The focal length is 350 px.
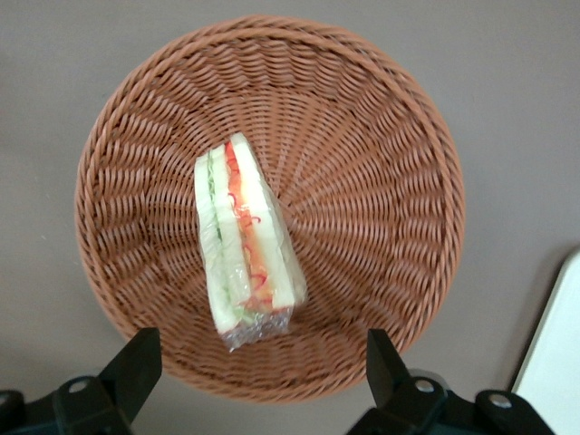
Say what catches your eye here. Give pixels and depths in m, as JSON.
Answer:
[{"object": "reddish-brown wicker basket", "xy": [372, 171], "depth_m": 0.301}, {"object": "sandwich", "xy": [244, 241], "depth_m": 0.220}, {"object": "cream tray", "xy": [555, 362], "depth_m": 0.339}]

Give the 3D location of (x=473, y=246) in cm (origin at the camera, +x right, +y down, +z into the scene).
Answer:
(16.8, 2.2, 32.5)

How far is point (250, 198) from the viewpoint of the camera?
238 millimetres

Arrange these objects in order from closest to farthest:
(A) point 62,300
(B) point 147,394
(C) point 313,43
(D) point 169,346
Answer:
(B) point 147,394
(C) point 313,43
(D) point 169,346
(A) point 62,300

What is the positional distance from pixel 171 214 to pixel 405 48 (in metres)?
0.25

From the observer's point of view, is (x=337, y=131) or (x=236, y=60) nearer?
(x=236, y=60)

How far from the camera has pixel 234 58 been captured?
0.26 meters

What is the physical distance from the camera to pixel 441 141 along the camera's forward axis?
255 mm

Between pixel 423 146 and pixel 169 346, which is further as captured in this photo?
pixel 169 346

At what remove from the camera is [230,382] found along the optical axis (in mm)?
286

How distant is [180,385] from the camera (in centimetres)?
34.1

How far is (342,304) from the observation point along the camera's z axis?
0.32m

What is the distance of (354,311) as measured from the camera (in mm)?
314

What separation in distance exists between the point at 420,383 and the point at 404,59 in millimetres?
280

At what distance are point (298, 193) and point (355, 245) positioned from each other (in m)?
0.07

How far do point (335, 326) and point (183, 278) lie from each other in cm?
14.3

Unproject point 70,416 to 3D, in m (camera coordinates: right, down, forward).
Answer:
(-0.058, 0.051, 0.091)

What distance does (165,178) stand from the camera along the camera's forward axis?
0.30 m
